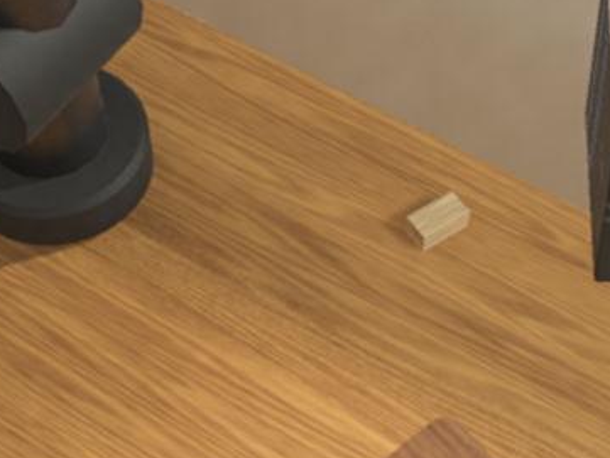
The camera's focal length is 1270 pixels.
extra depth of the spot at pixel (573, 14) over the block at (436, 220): 0.218 meters
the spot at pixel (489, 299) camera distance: 0.692 meters
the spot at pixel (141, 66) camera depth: 0.782 meters
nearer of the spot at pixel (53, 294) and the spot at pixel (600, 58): the spot at pixel (600, 58)
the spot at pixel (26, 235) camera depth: 0.698 meters
